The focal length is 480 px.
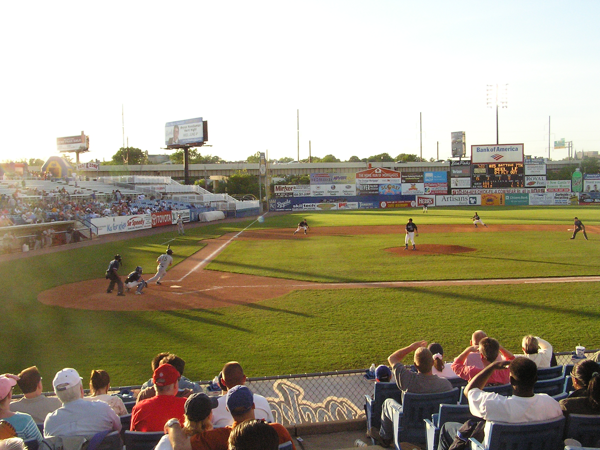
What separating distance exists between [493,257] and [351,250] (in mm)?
7450

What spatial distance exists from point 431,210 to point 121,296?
178 ft

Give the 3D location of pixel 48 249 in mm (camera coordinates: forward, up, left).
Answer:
(29172, -1498, 15224)

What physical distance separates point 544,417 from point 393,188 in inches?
2849

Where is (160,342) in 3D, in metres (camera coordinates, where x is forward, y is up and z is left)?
(10.73, -2.62, 3.09)

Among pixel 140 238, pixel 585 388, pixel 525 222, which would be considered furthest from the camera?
pixel 525 222

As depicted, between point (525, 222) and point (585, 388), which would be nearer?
point (585, 388)

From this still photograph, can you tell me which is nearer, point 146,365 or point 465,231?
point 146,365

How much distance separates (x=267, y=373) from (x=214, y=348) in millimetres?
1967

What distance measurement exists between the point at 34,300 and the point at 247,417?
46.2ft

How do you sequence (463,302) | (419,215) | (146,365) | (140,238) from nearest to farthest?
(146,365) < (463,302) < (140,238) < (419,215)

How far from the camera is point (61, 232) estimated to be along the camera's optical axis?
106ft

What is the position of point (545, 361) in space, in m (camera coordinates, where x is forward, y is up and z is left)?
(6.48, -1.83, -3.31)

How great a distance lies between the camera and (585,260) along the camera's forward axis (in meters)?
20.5

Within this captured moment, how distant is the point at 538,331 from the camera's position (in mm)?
10781

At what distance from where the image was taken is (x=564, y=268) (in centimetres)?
1889

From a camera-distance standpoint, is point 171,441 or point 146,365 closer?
point 171,441

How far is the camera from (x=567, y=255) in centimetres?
2216

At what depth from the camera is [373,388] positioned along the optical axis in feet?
25.6

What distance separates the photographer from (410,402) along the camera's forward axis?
5387 millimetres

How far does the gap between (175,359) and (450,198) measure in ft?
241

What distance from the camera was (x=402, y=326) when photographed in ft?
37.6

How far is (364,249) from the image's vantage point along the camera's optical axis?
1051 inches
